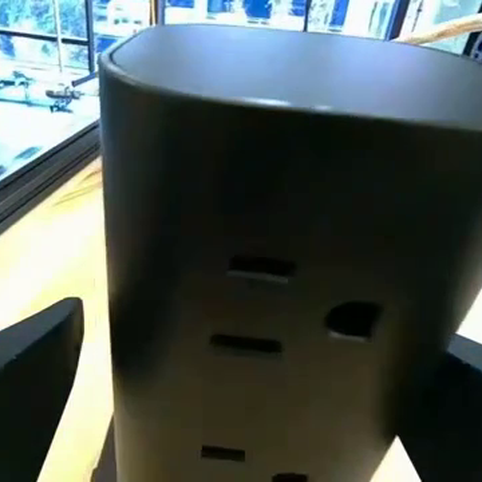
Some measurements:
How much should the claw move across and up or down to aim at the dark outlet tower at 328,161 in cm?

right by 0.7, up by 4.7

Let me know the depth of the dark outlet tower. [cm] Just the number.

5.2

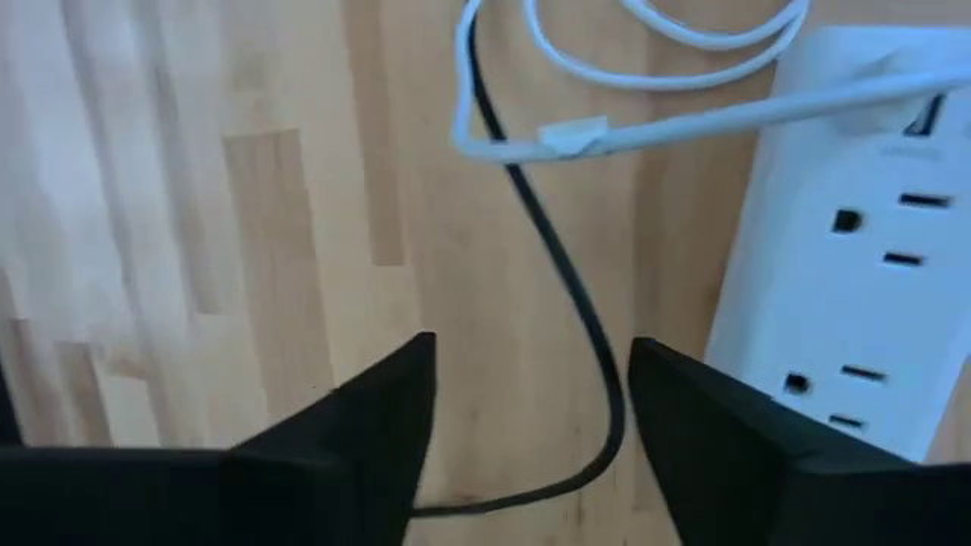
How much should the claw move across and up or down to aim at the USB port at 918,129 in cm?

right by 7.9, up by 5.0

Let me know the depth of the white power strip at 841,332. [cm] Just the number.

11.4

